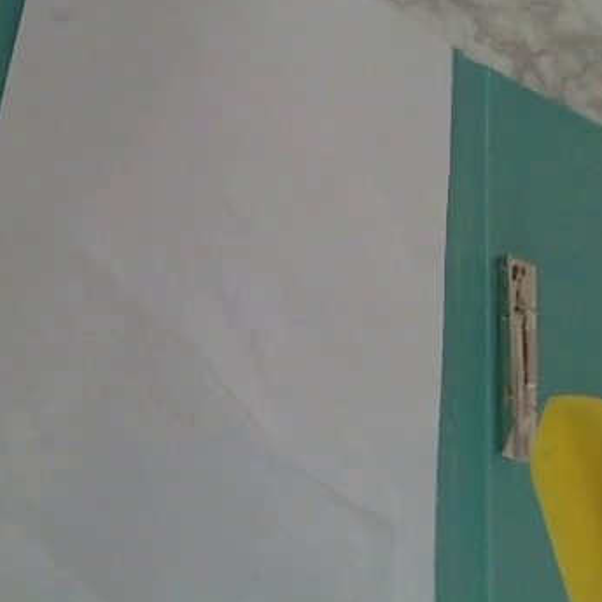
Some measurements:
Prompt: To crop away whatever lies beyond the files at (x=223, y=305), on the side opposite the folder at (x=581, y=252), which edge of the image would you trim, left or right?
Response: left

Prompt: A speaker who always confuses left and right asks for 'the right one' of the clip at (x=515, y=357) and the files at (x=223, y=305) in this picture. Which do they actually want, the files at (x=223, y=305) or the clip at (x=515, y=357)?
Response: the files

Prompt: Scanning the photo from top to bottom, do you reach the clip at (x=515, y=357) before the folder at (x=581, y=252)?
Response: no

